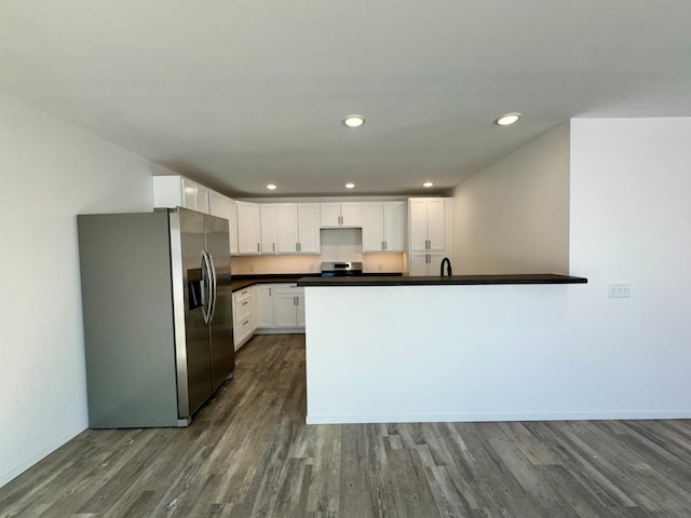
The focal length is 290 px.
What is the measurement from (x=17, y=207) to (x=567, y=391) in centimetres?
413

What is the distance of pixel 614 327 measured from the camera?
7.68 feet

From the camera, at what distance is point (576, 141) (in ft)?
7.48

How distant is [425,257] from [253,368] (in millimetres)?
3056

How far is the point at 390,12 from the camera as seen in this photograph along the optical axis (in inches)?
46.4

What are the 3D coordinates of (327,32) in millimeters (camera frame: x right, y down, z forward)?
(-78, -986, 1285)

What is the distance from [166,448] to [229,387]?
0.93m

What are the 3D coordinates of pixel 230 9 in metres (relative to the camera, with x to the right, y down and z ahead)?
(-0.45, -0.98, 1.15)

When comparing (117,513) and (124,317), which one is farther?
(124,317)

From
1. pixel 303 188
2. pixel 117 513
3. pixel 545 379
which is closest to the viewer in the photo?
pixel 117 513

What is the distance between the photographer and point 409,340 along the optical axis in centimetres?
237

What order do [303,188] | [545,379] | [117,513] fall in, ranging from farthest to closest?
[303,188] → [545,379] → [117,513]

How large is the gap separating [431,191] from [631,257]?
305 cm

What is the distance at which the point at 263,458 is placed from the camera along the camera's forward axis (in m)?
1.98

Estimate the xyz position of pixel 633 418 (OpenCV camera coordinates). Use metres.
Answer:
(2.29, 1.27, 2.35)

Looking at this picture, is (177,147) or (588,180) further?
(177,147)

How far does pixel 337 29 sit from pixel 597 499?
273 cm

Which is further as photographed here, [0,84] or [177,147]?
[177,147]

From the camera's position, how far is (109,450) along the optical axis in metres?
2.10

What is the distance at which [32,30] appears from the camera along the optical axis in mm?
1250

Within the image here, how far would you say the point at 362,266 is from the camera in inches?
211

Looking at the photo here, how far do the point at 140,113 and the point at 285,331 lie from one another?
12.2 feet

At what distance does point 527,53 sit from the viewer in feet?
4.75
